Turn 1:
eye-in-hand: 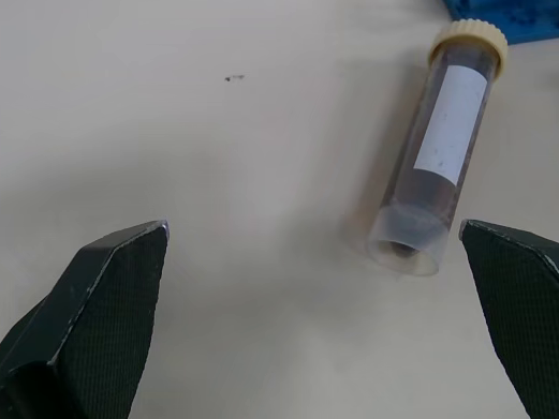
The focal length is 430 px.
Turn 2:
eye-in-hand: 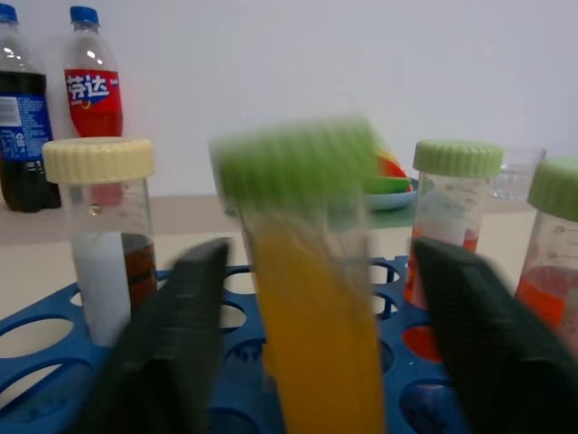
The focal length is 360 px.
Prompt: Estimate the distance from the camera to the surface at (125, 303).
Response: From the lens, the surface at (125, 303) is about 5.4 inches away.

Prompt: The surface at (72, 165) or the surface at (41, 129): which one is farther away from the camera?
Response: Checking the surface at (72, 165) against the surface at (41, 129), the farther from the camera turns out to be the surface at (41, 129).

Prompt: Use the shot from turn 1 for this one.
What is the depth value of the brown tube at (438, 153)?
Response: The distance between the lens and the brown tube at (438, 153) is 6.2 inches.

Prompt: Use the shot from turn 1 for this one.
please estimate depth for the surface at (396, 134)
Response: The z-distance from the camera to the surface at (396, 134) is 7.4 inches.

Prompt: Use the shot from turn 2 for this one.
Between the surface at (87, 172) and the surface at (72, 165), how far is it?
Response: The real-world distance between the surface at (72, 165) and the surface at (87, 172) is approximately 0.2 inches.

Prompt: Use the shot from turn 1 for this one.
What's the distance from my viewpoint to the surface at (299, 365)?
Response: The distance between the lens and the surface at (299, 365) is 5.3 inches.

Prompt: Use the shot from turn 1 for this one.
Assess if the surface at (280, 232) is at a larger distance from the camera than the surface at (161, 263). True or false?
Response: True

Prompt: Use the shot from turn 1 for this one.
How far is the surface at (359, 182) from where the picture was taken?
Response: Along the camera's viewing axis, the surface at (359, 182) is 7.0 inches out.

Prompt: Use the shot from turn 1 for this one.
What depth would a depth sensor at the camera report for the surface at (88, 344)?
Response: The image puts the surface at (88, 344) at a depth of 2.5 inches.

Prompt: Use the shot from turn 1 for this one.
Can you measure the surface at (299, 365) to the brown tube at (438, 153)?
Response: Going straight from the surface at (299, 365) to the brown tube at (438, 153) covers 3.6 inches.

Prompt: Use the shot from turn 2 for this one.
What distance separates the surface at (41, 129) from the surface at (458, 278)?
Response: The real-world distance between the surface at (41, 129) and the surface at (458, 278) is approximately 20.8 inches.

